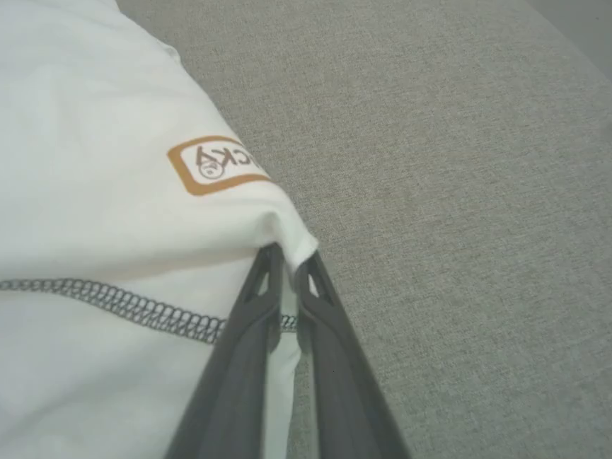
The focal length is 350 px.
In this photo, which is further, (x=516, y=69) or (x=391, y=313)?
(x=516, y=69)

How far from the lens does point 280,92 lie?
0.220 m

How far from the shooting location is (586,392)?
0.158 metres

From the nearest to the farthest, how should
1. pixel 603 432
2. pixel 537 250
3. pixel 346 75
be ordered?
pixel 603 432, pixel 537 250, pixel 346 75

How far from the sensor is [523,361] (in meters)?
0.163

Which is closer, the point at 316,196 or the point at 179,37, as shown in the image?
the point at 316,196

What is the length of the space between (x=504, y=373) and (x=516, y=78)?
17.9cm

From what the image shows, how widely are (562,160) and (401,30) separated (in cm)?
13.2

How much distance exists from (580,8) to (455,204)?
3.520 feet

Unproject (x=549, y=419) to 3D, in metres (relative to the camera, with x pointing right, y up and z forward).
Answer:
(0.103, -0.080, 0.155)

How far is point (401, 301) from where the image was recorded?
0.170 m

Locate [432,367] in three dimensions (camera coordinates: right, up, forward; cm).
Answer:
(5.6, -6.1, 16.1)

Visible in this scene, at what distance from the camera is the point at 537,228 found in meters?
0.187

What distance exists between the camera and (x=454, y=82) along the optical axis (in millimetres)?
224

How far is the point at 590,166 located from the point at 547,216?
0.153ft

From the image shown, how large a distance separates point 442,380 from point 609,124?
0.189m

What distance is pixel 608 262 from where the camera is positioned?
181 mm

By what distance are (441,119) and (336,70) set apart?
0.074 meters

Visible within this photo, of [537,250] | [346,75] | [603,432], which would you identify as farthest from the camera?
[346,75]

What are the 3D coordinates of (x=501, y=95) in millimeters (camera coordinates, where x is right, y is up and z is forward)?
(120, 83, 219)

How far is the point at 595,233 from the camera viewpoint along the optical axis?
18.6 centimetres

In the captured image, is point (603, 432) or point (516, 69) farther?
point (516, 69)

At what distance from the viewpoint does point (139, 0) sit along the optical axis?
268mm
